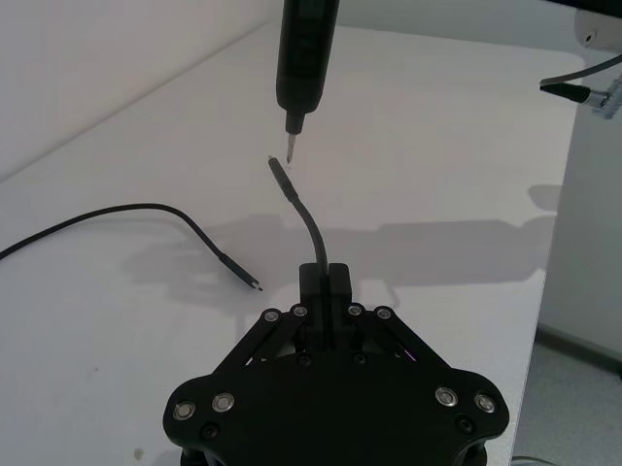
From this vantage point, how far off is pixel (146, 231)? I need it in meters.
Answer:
0.342 meters
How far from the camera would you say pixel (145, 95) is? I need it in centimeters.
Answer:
55.6 centimeters
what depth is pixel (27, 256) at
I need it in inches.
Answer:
12.9 inches
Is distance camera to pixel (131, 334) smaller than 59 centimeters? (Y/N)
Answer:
Y
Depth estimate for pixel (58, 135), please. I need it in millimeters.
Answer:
466 millimeters
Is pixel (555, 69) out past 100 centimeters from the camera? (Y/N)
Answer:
N
